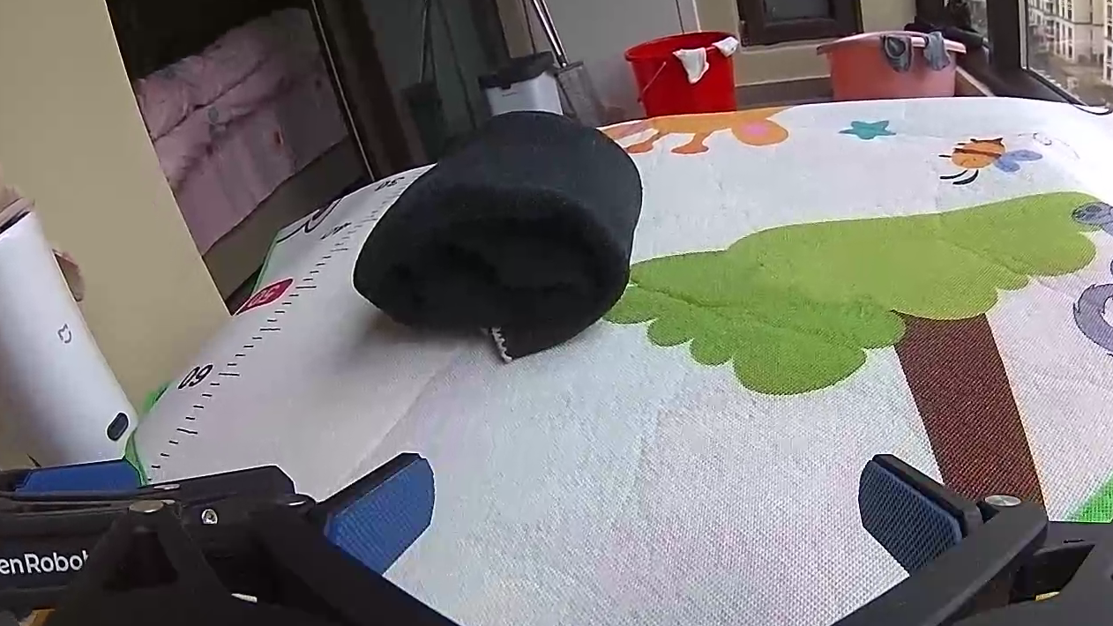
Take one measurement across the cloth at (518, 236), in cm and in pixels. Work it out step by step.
Actual size ~ 13.7 cm
Edges: (437, 328), (607, 138)
Apparent size = sqrt((607 - 437)**2 + (328 - 138)**2) = 255 px
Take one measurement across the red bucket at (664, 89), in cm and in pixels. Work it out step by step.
Actual size ~ 30.2 cm
Edges: (635, 79), (733, 70)
Apparent size = sqrt((733 - 635)**2 + (79 - 70)**2) = 98 px
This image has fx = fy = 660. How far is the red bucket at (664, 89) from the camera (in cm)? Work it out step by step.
Depth = focal length * actual size / apparent size = 660 * 30.2 / 98 = 203.4 cm
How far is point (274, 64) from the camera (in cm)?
174.6
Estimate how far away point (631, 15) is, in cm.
215.9
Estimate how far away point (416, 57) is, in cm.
209.8
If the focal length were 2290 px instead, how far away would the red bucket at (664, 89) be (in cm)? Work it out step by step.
Depth = focal length * actual size / apparent size = 2290 * 30.2 / 98 = 705.7 cm
